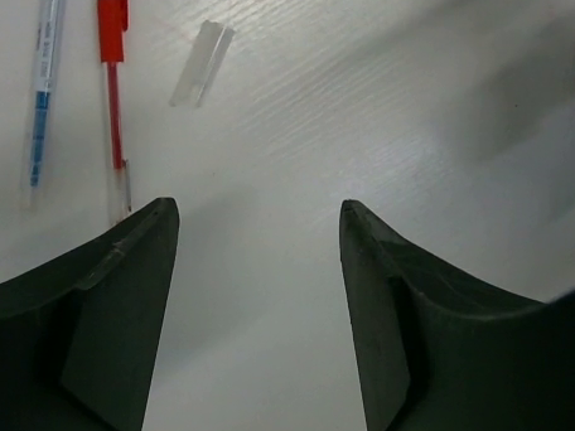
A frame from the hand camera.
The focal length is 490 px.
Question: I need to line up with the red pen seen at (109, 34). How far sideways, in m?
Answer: 0.070 m to the left.

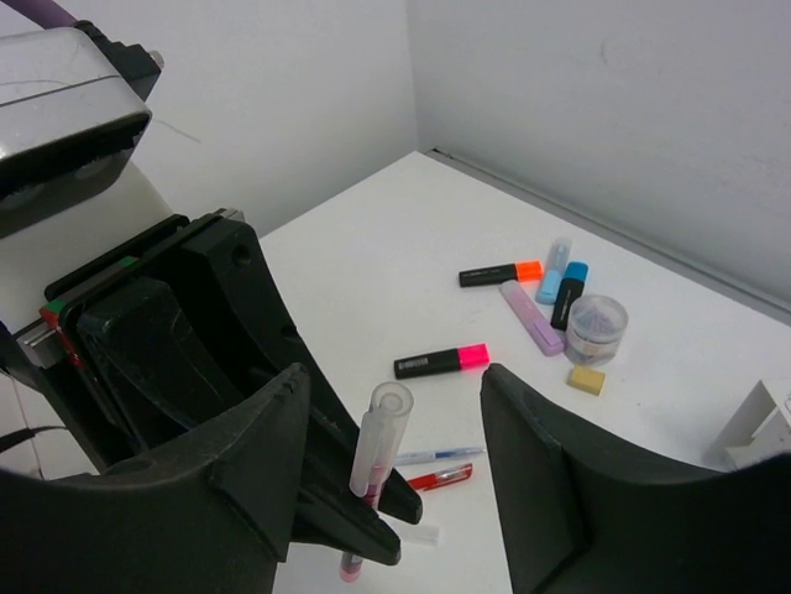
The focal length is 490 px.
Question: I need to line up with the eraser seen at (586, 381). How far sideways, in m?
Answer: 0.194 m to the right.

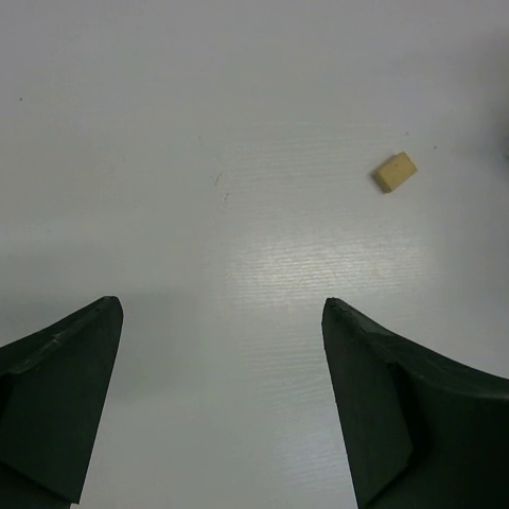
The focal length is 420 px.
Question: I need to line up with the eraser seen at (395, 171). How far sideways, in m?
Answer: 0.145 m to the right.

